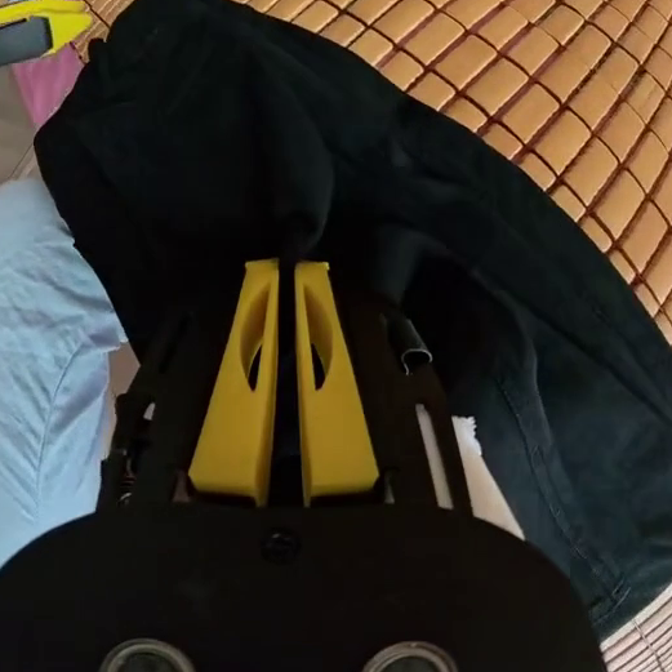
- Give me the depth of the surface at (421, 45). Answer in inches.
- Approximately 6.0 in.
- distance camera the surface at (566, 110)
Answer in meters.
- Approximately 0.145 m.
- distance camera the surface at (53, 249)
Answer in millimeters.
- Approximately 196 mm.
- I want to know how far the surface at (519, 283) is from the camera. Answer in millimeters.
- Approximately 149 mm.
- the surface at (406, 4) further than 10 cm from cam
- Yes.
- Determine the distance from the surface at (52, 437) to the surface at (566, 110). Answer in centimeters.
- Approximately 36.1 cm.
